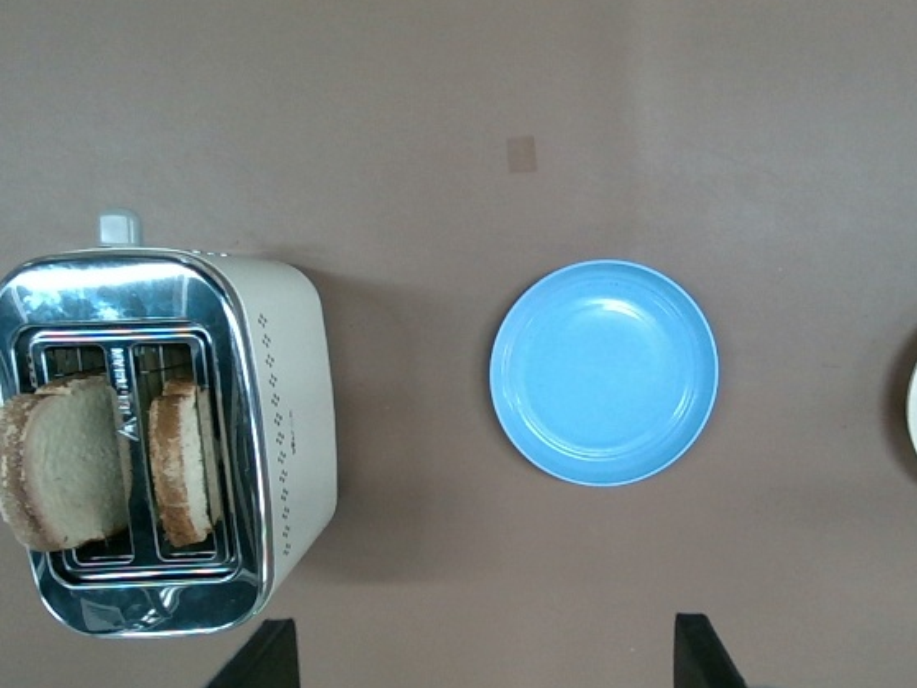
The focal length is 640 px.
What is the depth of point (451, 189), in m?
0.545
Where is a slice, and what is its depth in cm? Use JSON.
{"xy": [63, 455], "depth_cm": 37.0}
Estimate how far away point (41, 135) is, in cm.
52.7
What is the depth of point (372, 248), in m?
0.551
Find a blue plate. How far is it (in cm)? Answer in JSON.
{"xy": [603, 365], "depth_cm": 56.6}
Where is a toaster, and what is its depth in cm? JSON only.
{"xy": [140, 316], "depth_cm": 37.5}
